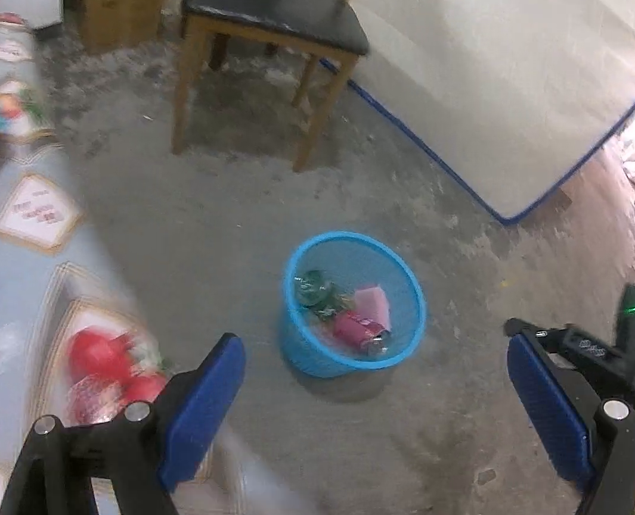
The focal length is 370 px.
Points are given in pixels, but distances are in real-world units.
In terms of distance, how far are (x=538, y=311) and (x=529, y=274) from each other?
0.154 m

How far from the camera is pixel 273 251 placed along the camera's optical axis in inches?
33.46

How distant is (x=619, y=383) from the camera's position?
0.681 ft

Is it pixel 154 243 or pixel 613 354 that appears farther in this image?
pixel 154 243

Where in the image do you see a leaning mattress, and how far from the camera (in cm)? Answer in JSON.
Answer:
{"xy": [525, 11], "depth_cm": 81.6}

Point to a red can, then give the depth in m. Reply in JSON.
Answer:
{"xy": [355, 329], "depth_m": 0.641}

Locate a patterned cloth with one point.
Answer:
(6,338)

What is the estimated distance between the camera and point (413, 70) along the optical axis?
1.163 m

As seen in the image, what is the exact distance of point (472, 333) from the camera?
912mm

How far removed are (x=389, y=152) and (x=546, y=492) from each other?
1195 mm

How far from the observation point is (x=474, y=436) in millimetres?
747

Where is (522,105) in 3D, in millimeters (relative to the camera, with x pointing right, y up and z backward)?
(652, 498, -983)

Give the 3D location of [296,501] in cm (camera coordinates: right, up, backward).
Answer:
(-5.8, -45.0, -57.1)

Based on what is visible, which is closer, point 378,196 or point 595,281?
point 378,196

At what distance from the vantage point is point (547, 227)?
136.3 cm

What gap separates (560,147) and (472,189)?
37.3cm

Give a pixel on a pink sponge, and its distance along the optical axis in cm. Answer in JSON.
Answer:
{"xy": [373, 305], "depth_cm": 68.2}

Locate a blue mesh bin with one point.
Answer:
(310, 356)

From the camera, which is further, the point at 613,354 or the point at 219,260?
the point at 219,260

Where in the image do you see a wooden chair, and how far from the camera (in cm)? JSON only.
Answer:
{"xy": [281, 16], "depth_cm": 64.2}

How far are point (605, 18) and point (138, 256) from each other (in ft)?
4.678

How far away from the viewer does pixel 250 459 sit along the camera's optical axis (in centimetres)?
59.2

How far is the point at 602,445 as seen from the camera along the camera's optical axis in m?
0.056
